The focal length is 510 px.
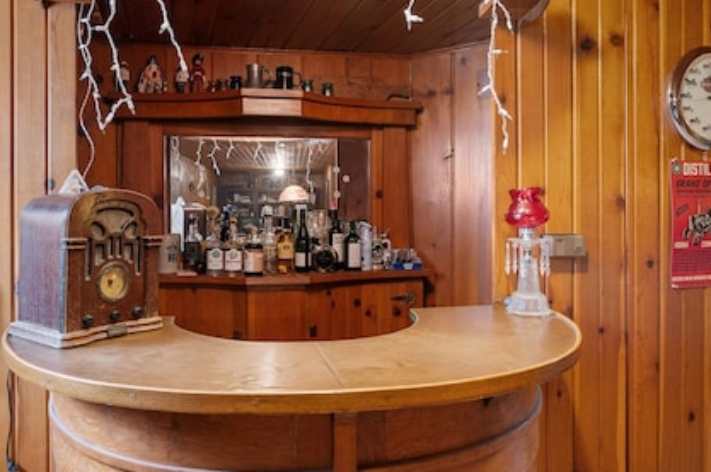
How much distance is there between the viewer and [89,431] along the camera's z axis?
1006 millimetres

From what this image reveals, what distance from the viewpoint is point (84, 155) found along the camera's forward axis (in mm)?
2389

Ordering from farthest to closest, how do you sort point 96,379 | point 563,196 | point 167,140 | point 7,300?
point 167,140 > point 563,196 > point 7,300 > point 96,379

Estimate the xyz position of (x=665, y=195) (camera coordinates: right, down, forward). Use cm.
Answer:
(108, -15, 193)

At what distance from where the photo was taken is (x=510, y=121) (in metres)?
1.71

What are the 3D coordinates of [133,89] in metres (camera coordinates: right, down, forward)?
(-1.20, -0.79, 2.62)

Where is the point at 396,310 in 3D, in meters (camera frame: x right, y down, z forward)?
(0.20, 0.39, 2.80)

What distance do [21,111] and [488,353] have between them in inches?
59.4

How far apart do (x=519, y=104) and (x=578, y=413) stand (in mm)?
1060

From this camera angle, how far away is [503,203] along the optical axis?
169 centimetres

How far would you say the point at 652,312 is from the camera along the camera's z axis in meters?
1.95

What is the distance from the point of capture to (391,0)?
2.19m

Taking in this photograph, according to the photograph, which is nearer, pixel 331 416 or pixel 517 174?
pixel 331 416

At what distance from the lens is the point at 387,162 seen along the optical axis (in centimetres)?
295

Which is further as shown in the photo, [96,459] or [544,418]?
[544,418]

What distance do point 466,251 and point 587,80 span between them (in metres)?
1.26

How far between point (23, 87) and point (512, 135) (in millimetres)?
1566

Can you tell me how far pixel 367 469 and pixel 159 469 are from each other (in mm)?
384

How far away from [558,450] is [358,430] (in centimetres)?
115

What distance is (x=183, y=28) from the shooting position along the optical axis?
8.00 feet

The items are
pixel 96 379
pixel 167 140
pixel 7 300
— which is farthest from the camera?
pixel 167 140

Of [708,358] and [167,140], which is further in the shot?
[167,140]

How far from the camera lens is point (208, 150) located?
270 centimetres
